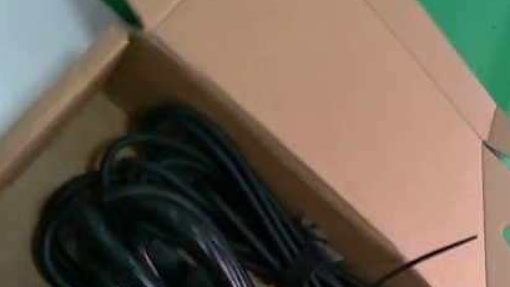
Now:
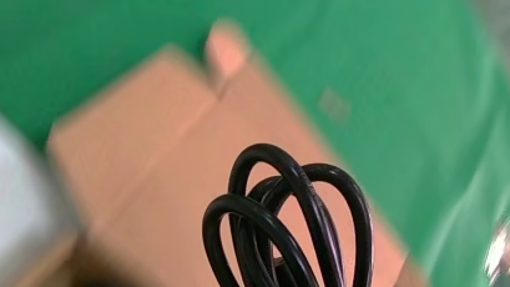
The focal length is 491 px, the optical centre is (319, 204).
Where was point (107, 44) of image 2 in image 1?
out of view
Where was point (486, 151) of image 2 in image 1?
out of view
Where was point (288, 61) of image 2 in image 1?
out of view
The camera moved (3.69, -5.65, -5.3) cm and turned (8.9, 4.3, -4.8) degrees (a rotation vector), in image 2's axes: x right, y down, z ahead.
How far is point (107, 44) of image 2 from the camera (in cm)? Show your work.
In image 1: out of view, so can't triangulate
Depth ~ 31.8 cm
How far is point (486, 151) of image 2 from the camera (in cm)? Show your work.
In image 1: out of view, so can't triangulate
Depth ~ 64.5 cm
